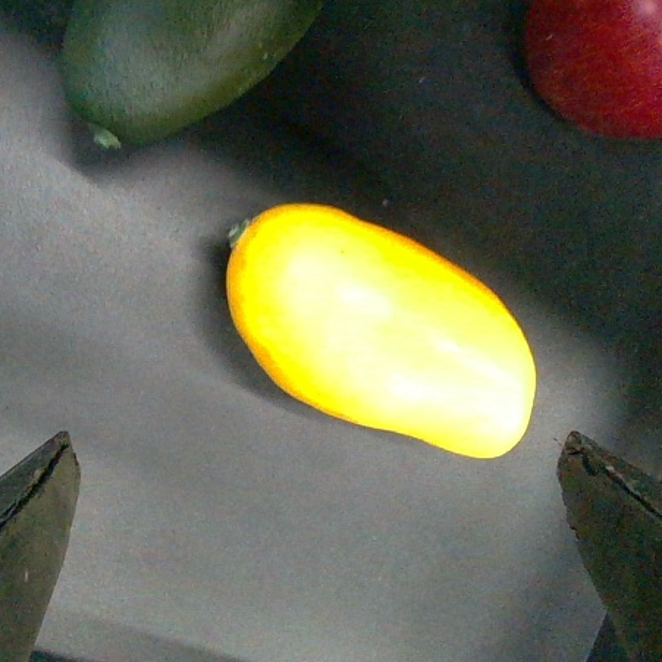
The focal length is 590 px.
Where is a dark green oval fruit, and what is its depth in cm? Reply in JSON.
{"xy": [178, 31], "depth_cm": 14.1}
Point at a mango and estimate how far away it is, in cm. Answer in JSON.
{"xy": [375, 323], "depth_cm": 16.9}
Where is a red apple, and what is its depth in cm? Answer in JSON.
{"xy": [626, 37], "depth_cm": 17.9}
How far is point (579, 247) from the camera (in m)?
0.24
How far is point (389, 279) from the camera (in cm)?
17.0
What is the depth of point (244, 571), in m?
0.20
